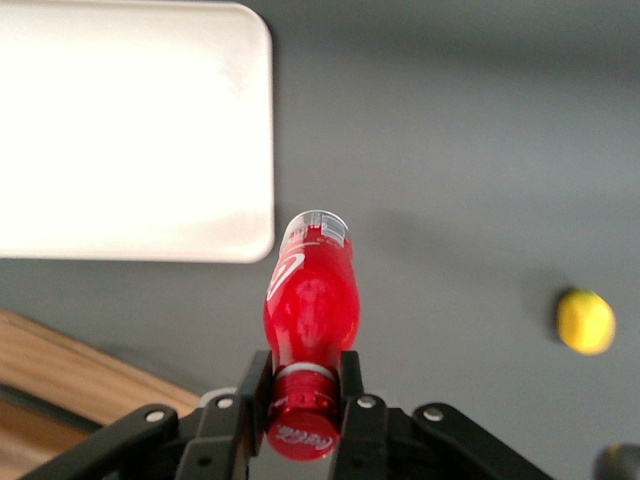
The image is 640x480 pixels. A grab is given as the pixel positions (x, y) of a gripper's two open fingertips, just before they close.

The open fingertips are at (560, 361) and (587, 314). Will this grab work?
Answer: No

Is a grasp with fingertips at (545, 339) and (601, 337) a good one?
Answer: Yes

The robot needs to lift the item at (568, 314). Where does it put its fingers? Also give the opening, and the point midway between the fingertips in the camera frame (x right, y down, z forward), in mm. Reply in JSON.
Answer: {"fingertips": [[547, 325], [609, 301]], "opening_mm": 80, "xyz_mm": [320, 93, 482]}

